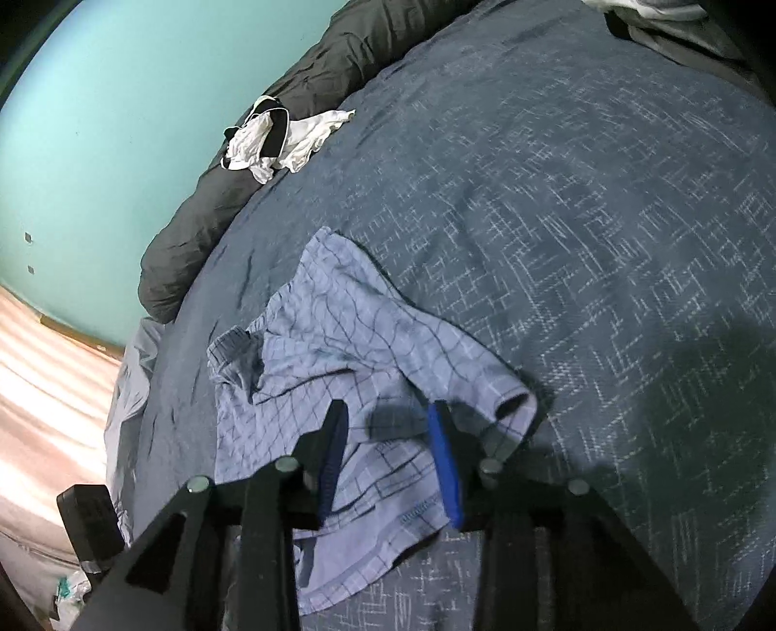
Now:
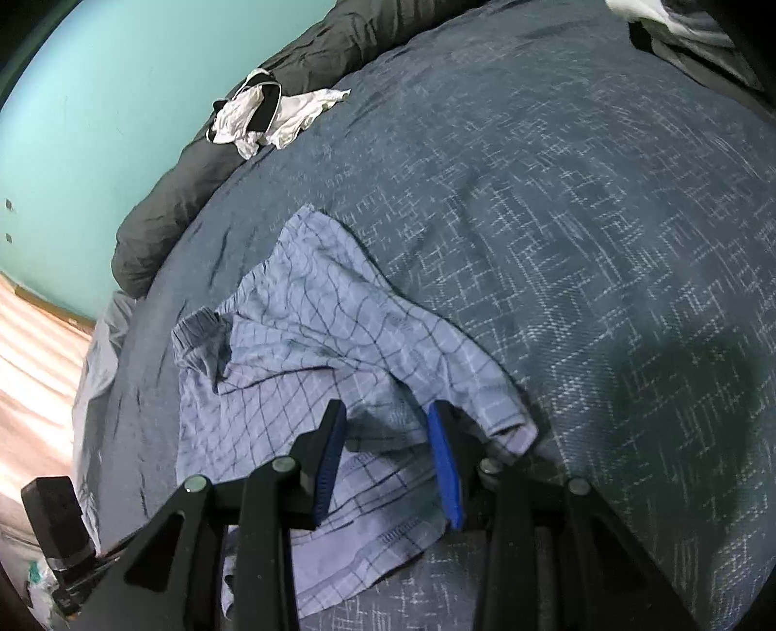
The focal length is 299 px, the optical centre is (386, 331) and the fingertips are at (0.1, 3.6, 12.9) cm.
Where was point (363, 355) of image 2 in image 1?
[378, 357]
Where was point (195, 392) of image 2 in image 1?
[231, 405]
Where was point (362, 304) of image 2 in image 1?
[376, 314]
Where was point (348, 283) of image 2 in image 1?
[364, 297]
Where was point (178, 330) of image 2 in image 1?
[214, 348]
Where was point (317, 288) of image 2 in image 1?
[338, 302]
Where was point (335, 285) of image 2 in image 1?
[353, 299]
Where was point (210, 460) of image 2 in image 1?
[247, 464]
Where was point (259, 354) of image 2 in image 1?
[289, 364]
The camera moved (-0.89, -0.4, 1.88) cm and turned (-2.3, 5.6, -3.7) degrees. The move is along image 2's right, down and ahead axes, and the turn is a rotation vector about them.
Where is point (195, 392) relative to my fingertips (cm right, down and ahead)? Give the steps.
Same point in image 1: (231, 405)
Lens distortion: too large to triangulate
Depth by eye ≈ 20.9 cm
Right of the camera ≈ -15.9 cm
Down from the camera ≈ 5.1 cm
From the fingertips = (right, down, depth) - fingertips = (-15.9, 5.1, 20.9) - (0.1, 3.6, 12.9) = (-16.0, 1.5, 8.0) cm
Between the fingers? no
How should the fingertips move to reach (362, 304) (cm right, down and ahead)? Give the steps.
Same point in image 1: (376, 314)
Lens distortion: too large to triangulate
Depth by eye ≈ 15.2 cm
Right of the camera = (x - centre x) · depth / focal length = (362 - 386) · 15.2 / 299 = -1.2 cm
Down from the camera = (y - centre y) · depth / focal length = (304 - 331) · 15.2 / 299 = -1.4 cm
From the fingertips = (right, down, depth) - fingertips = (-1.2, -1.4, 15.2) - (0.1, 3.6, 12.9) = (-1.3, -5.0, 2.3) cm
Between the fingers? no
